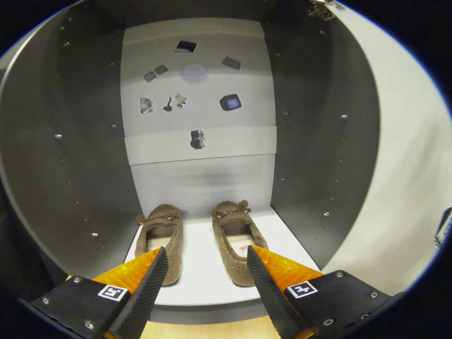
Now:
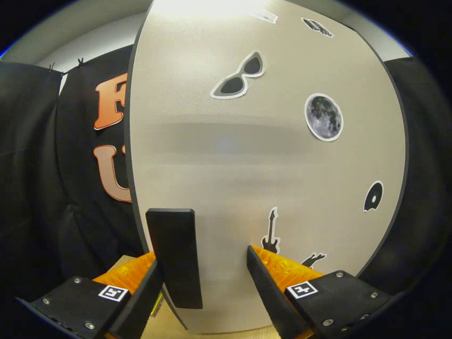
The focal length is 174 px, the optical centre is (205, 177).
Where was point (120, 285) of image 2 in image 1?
on the gripper
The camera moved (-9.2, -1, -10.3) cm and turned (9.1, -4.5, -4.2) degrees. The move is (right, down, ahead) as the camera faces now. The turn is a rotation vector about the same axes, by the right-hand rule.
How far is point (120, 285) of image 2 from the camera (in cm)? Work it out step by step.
Match in image 1: it moves with the camera, so can't triangulate
Depth ≈ 7.4 cm
